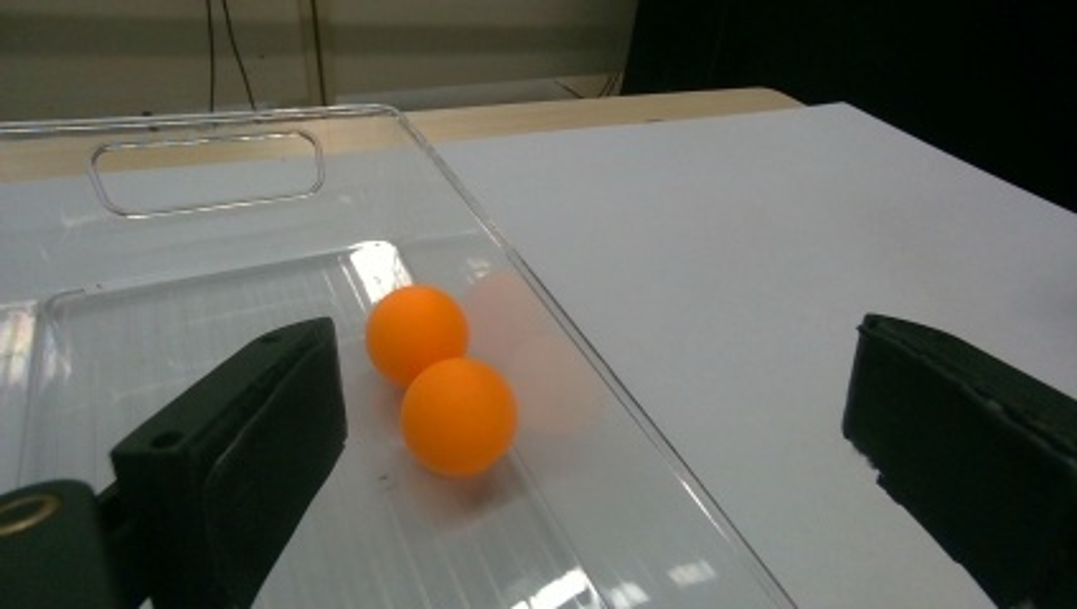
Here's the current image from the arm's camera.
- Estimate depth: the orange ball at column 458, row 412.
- Somewhere near 0.178 m.
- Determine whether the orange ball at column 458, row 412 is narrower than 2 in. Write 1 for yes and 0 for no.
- 1
